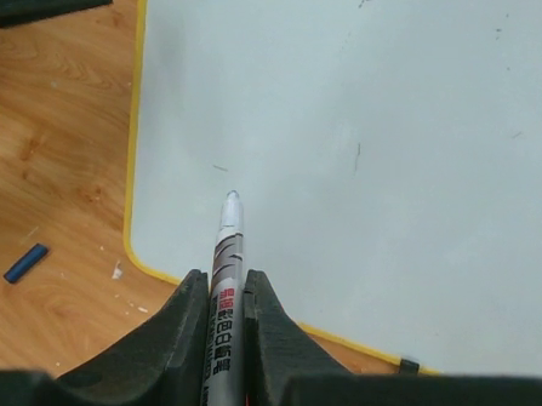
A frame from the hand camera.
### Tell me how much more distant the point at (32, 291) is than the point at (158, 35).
4.6 inches

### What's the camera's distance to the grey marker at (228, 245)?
6.2 inches

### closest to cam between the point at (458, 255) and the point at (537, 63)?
the point at (537, 63)

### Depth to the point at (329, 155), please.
12.7 inches

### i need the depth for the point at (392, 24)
11.3 inches

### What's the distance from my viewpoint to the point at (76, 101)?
20.8 inches

